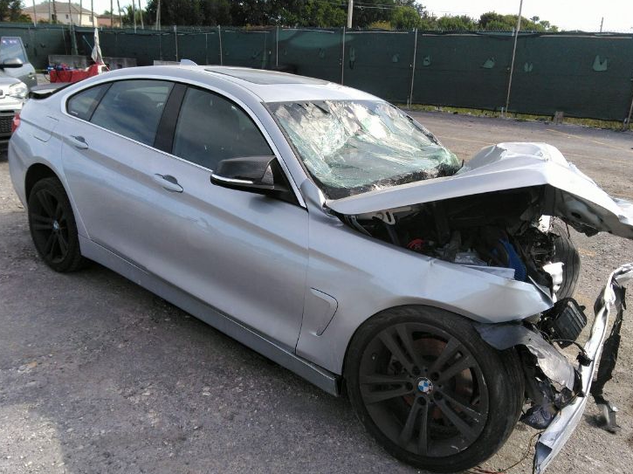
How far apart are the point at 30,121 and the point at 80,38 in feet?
95.1

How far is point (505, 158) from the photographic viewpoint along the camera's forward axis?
2.88 metres

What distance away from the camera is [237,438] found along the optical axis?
2580mm

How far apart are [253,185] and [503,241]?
1.27 metres

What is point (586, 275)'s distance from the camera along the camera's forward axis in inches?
183

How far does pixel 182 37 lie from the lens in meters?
24.5

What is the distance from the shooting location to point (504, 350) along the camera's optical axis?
2164 millimetres

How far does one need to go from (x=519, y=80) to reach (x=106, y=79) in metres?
14.3

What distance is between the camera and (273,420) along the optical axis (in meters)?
2.72

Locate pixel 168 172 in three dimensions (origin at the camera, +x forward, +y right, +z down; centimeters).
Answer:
(319, -87, -38)

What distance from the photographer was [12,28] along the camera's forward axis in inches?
1074

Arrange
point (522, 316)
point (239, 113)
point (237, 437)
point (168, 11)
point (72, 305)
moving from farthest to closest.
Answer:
point (168, 11) > point (72, 305) > point (239, 113) > point (237, 437) > point (522, 316)

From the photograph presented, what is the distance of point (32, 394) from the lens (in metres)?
2.82

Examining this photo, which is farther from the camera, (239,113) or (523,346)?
(239,113)

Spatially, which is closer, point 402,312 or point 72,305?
point 402,312

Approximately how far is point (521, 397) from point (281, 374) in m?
1.40

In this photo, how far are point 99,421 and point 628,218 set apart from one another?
2657mm

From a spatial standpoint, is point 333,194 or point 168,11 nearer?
point 333,194

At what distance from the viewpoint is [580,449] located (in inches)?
103

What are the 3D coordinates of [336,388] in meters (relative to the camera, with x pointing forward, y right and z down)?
(2.59, 0.10, 0.73)

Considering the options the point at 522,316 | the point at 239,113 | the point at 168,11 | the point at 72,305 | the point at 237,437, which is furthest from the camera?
the point at 168,11

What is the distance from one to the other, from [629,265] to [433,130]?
1026 cm

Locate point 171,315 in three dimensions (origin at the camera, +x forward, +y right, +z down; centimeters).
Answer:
(373, -100, 54)
